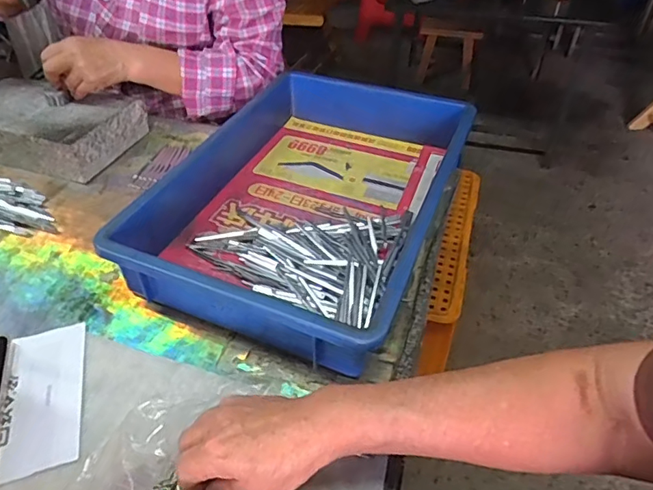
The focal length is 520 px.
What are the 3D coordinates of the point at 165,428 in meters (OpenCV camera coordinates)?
(-0.118, 0.133, 0.381)

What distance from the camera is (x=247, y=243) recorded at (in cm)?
56.4

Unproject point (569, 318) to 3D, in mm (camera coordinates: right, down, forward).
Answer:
(525, 157, 1163)

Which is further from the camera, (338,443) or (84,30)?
(84,30)

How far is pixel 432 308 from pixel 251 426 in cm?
57.8

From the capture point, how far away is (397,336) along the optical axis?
1.612 ft

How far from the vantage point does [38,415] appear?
42.4 centimetres

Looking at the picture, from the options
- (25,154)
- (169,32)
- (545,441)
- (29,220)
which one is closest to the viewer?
(545,441)

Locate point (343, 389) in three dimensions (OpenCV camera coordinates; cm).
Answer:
(1.1, 9.9, 36.5)

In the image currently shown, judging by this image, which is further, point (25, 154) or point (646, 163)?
point (646, 163)

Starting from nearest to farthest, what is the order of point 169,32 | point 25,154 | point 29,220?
point 29,220 < point 25,154 < point 169,32

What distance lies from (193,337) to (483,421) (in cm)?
27.5

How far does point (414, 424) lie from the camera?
0.35 m

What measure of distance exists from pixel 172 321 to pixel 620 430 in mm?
374

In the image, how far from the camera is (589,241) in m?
1.33

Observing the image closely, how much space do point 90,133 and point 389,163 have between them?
398 mm

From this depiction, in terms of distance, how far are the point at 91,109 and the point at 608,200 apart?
1.30 metres

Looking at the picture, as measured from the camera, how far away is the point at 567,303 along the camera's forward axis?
1.19 metres

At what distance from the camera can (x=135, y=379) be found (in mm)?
455

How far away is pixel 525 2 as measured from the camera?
49.19 inches

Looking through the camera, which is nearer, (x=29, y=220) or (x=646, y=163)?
(x=29, y=220)

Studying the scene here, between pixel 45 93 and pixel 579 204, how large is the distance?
1.29m

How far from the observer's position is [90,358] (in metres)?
0.47
